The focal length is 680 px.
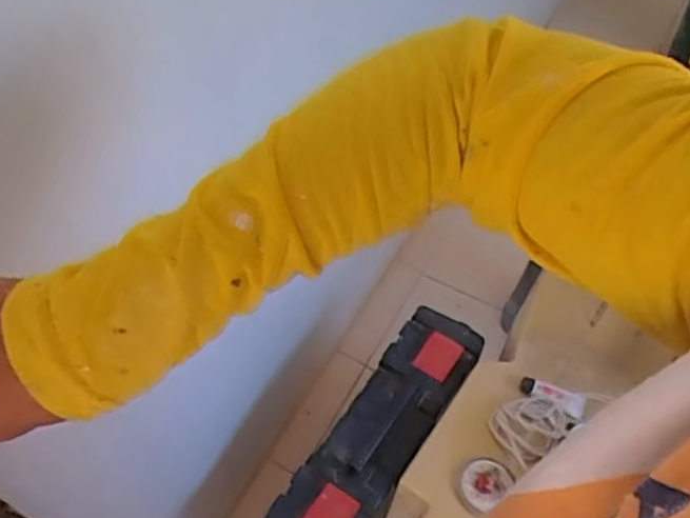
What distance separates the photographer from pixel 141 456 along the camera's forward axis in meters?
1.53

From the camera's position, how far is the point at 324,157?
0.32m

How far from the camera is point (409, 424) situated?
3.860 feet

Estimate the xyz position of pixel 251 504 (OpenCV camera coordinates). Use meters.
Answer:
(-0.208, 0.545, 1.499)

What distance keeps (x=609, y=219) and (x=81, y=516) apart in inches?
56.47

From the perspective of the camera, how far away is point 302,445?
1.61m

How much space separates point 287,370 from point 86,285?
1379 millimetres

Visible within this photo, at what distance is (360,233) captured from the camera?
1.111 ft

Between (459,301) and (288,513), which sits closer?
(288,513)

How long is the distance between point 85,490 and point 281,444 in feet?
1.40

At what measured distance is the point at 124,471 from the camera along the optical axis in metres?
1.50

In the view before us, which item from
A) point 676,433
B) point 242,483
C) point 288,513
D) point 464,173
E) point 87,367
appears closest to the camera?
point 676,433

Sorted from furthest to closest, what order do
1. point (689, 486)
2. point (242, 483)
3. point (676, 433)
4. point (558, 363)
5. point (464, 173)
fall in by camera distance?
1. point (242, 483)
2. point (558, 363)
3. point (464, 173)
4. point (676, 433)
5. point (689, 486)

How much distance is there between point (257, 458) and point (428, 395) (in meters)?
0.53

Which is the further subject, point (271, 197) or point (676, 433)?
point (271, 197)

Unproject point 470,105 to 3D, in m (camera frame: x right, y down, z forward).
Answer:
(0.060, -0.073, 0.324)

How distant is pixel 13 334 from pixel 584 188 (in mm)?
252

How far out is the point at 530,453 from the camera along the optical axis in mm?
1098

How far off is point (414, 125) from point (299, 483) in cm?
91.7

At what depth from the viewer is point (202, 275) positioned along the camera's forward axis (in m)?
0.31

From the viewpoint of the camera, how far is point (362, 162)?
0.32 m

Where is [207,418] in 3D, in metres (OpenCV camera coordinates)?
(-0.328, 0.380, 1.618)

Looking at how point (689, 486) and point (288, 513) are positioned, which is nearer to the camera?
point (689, 486)
